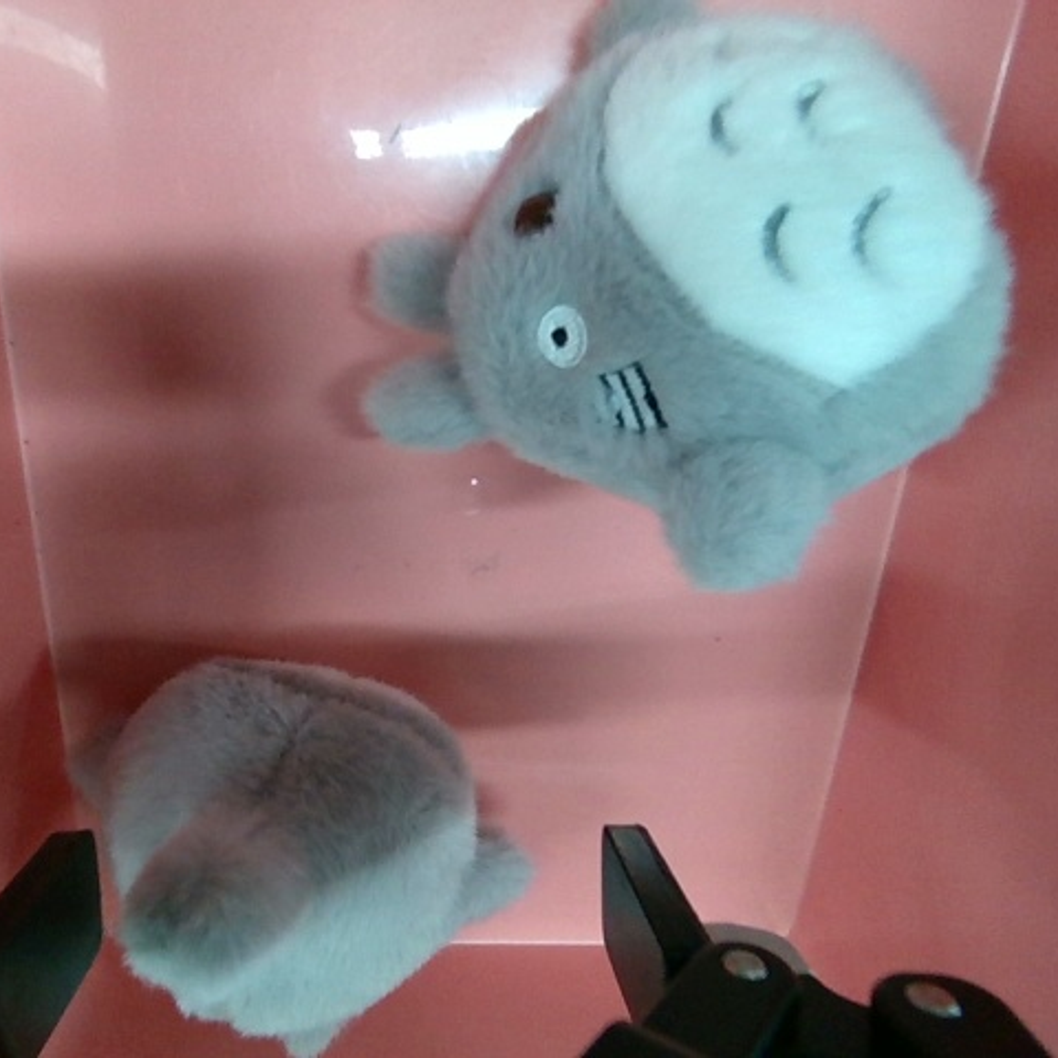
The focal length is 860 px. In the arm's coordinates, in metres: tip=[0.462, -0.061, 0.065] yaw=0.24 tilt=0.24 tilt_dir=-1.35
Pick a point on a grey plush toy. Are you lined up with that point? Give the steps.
Grey plush toy: at (721, 296)
Where the gripper would land: (351, 824)
Error right in the image ≈ 0.056 m
Error up in the image ≈ 0.103 m
Image right, in the arm's axes = (cos(yaw), sin(yaw)) = (cos(0.24), sin(0.24)) = (0.971, 0.238)
Image up, in the arm's axes = (-sin(yaw), cos(yaw)) = (-0.238, 0.971)
Move = error right · image right + error up · image up = 0.056 · (0.971, 0.238) + 0.103 · (-0.238, 0.971) = (0.030, 0.113) m
Goal = tip + move = (0.462, -0.061) + (0.030, 0.113) = (0.492, 0.052) m
Distance to move = √(0.030² + 0.113²) = 0.117 m
Lined up (within 0.02 m)? 0.117 ≥ 0.02, so no
